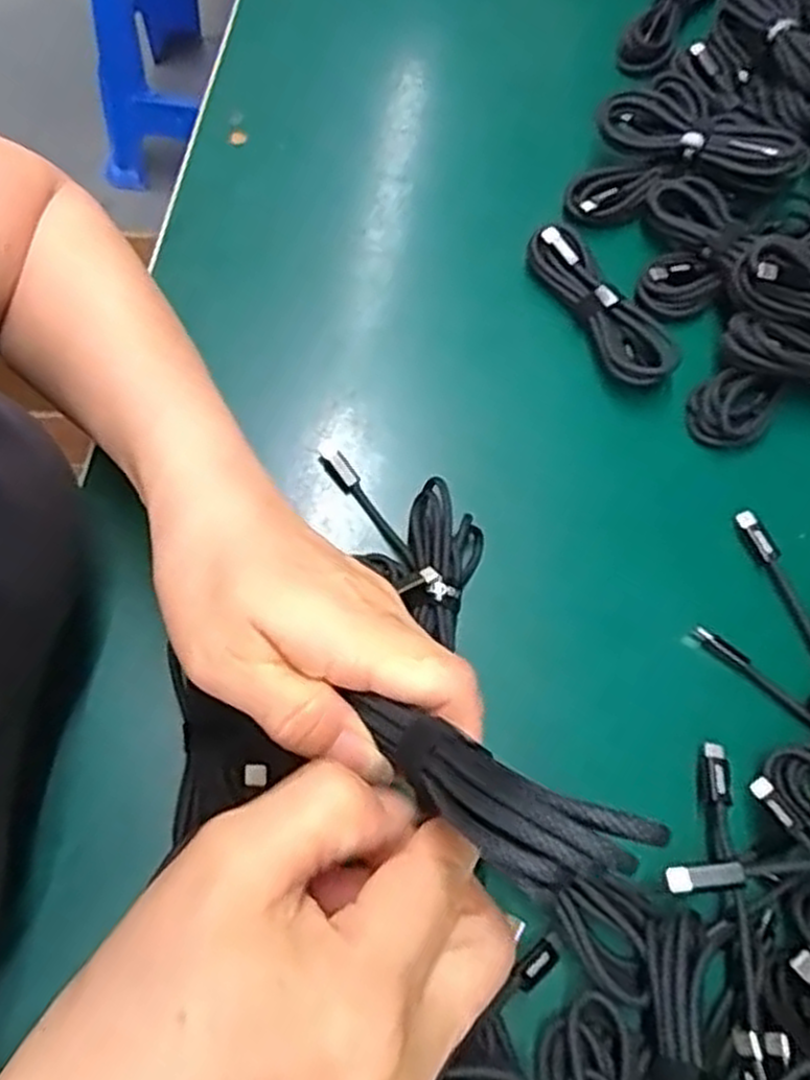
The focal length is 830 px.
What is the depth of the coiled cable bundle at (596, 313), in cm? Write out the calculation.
Endpoints: (529, 240), (663, 383)
Real size: about 10.7 cm
Size in the image = sqrt((663 - 529)^2 + (383 - 240)^2) = 196 px
Distance from the camera = focal length * real size / size in the image = 830 * 10.7 / 196 = 45.3 cm
